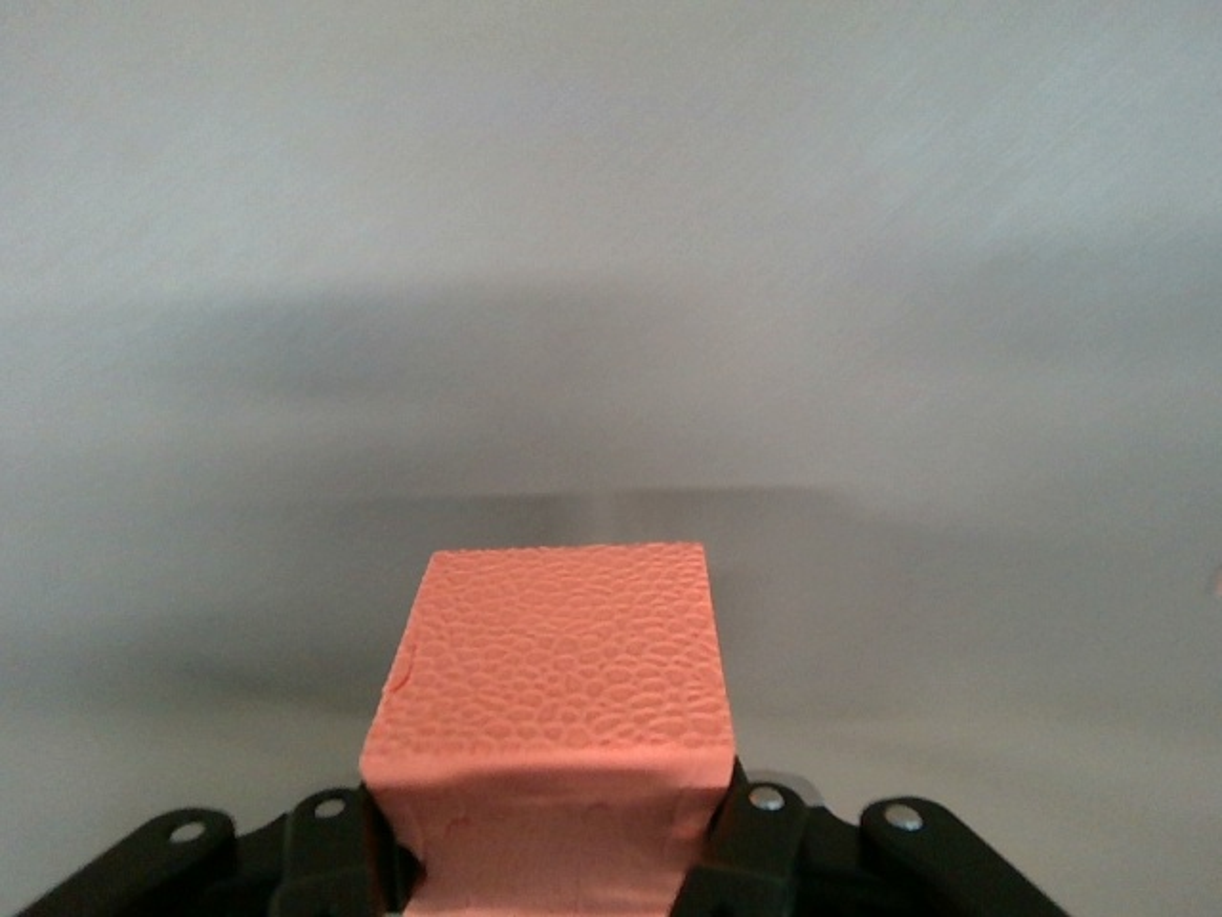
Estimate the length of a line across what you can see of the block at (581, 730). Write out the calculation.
Real size ≈ 5.9 cm
Edge pixels: (371, 730), (730, 730)
Size in pixels = 730 - 371 = 359 px
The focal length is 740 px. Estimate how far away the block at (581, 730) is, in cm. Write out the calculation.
Depth = focal length · real size / size in pixels = 740 · 5.9 / 359 = 12.2 cm
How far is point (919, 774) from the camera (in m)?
0.242
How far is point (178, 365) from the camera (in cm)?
23.4
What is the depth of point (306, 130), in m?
0.210
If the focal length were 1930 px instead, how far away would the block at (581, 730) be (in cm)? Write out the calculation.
Depth = focal length · real size / size in pixels = 1930 · 5.9 / 359 = 31.7 cm
